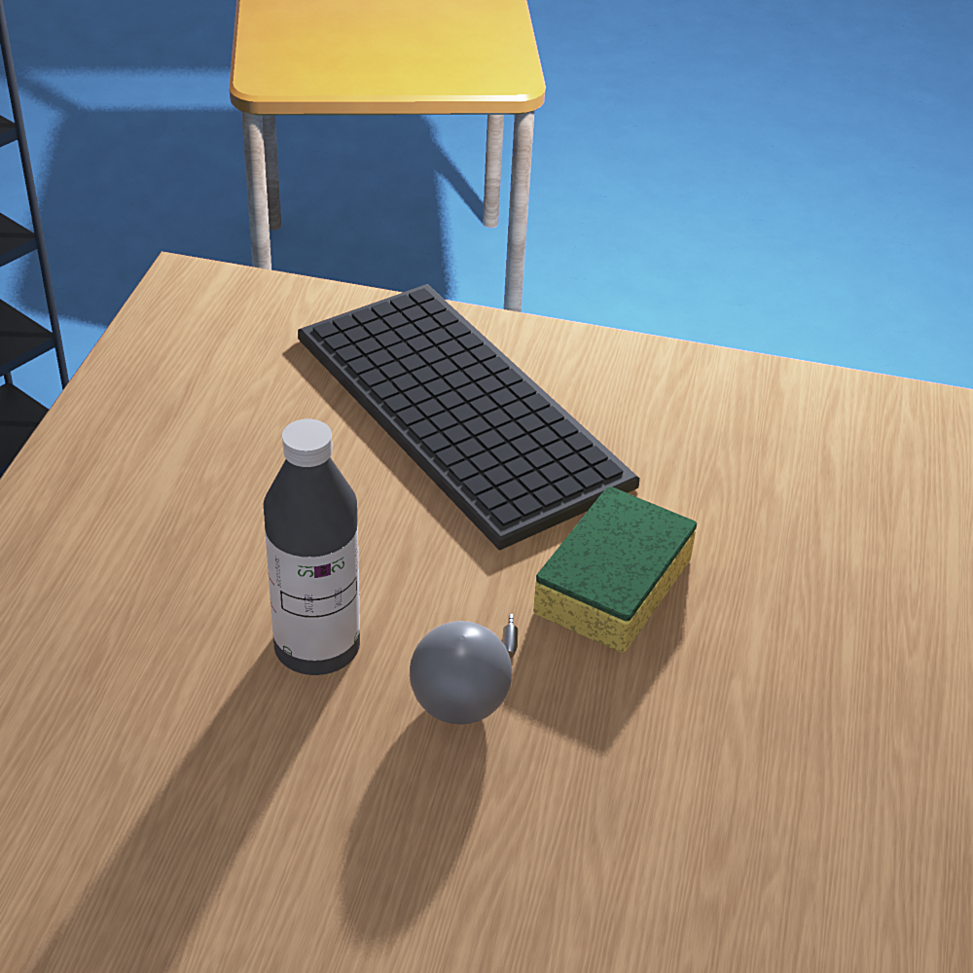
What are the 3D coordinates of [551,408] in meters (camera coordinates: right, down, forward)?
(0.052, -0.062, 1.253)

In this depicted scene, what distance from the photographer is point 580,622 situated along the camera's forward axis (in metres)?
1.086

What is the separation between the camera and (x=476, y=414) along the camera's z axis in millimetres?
1244

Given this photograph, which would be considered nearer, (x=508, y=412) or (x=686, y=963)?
(x=686, y=963)

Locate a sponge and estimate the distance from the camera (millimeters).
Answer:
(614, 568), 1091 millimeters

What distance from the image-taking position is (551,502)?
1170 millimetres

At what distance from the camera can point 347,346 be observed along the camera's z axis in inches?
51.28

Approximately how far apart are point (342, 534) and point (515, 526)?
0.664 feet

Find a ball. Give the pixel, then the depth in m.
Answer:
(460,672), 0.988 m

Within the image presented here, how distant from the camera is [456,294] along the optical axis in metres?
2.613

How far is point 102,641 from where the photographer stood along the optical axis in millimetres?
1073

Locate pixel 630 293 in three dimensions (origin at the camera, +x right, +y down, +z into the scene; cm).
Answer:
(24.0, -32.3, 263.4)

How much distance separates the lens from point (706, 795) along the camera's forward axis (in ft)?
3.271

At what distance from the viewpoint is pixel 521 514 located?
1164 millimetres

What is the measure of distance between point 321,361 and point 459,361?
0.116m

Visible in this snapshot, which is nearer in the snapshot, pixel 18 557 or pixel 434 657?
pixel 434 657

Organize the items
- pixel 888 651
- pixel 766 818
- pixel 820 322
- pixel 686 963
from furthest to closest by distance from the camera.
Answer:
1. pixel 820 322
2. pixel 888 651
3. pixel 766 818
4. pixel 686 963

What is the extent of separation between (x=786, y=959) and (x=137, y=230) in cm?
209.2

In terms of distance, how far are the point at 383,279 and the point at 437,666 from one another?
1.713m
